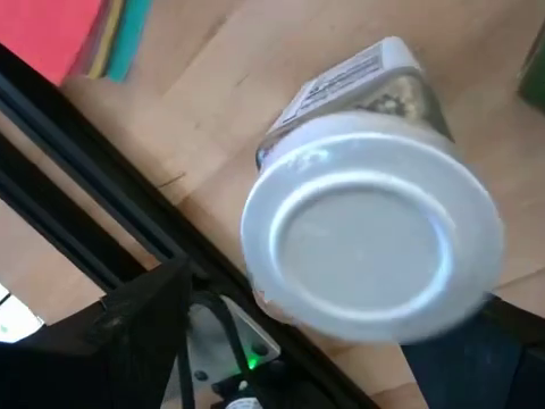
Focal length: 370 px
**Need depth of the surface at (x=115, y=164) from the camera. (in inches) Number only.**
7.6

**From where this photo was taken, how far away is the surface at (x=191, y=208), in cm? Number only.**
20.3

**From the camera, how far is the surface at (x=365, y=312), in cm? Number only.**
6.4

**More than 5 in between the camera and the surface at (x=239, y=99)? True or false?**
true

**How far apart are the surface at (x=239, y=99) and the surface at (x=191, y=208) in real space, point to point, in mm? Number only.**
69

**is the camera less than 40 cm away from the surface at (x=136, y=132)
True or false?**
true

